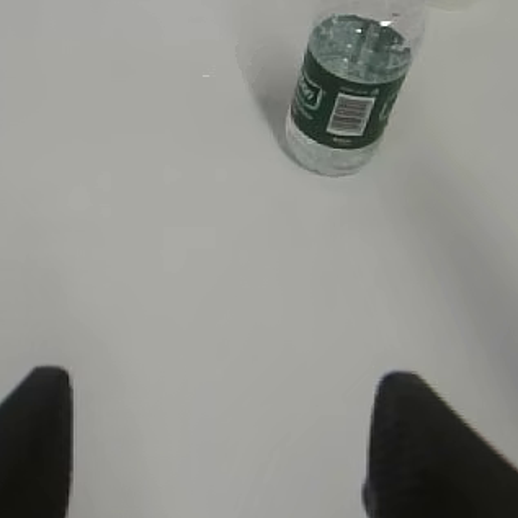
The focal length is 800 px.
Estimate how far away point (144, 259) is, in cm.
41.7
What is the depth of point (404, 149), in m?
0.49
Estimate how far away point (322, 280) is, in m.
0.42
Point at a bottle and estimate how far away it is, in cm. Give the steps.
Position in the image: (366, 35)
Endpoints: (319, 13), (416, 45)
Size in the image = sqrt((416 - 319)^2 + (45 - 13)^2) = 102 px
True size: about 5.1 cm
Depth = focal length * true size / size in the image = 800 * 5.1 / 102 = 40.0 cm
